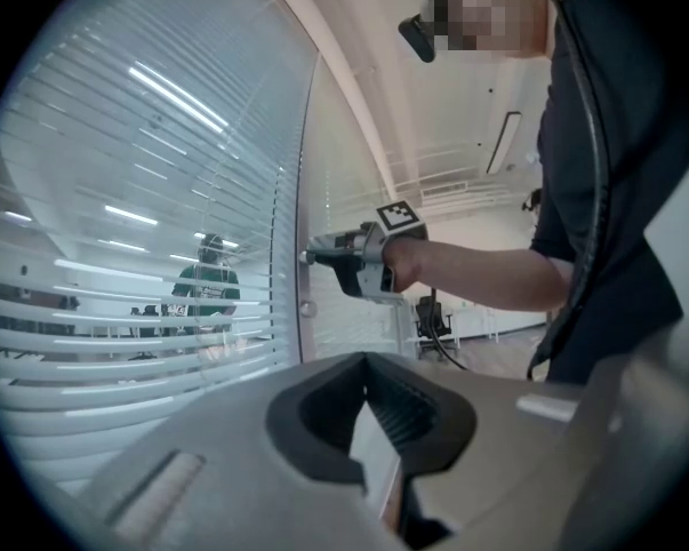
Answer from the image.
[request] Does the camera see the point at 232,285 at a greater distance than the point at 503,318? Return a boolean.
[reply] False
[request] In the actual world, the point at 233,236 is how far from the point at 430,142 in cm? Leave out the unit.
[reply] 302.6
[request] Camera-to-point at 430,142 range in cm? Leave out the unit.
[reply] 202.0
